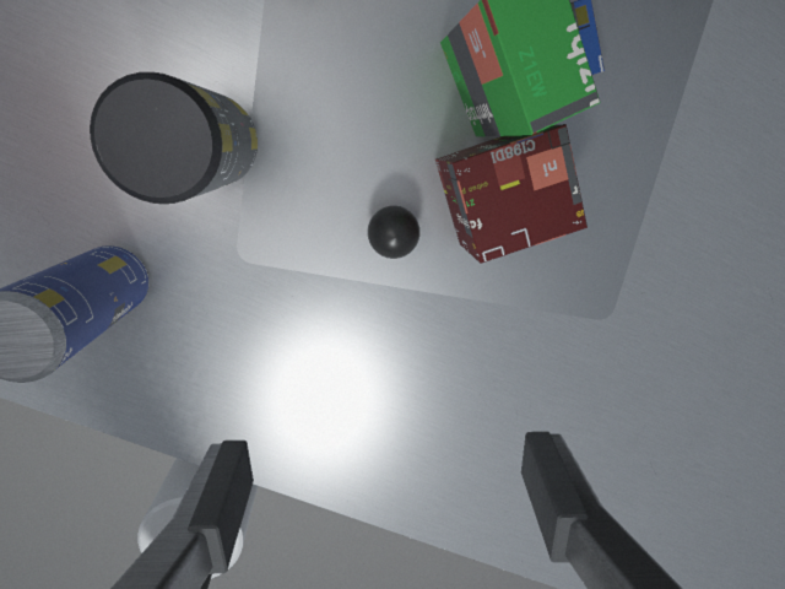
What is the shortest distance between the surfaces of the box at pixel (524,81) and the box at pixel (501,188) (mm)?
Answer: Approximately 6 millimeters.
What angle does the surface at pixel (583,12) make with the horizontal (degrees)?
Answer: Approximately 0 deg.
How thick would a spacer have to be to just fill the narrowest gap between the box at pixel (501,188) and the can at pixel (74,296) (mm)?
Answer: Approximately 239 millimeters.
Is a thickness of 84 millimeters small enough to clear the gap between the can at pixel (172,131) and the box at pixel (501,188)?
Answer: Yes.
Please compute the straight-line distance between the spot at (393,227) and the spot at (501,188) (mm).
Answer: Approximately 81 millimeters.
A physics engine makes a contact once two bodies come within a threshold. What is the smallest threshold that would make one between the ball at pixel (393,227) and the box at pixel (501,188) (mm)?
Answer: Approximately 28 millimeters.
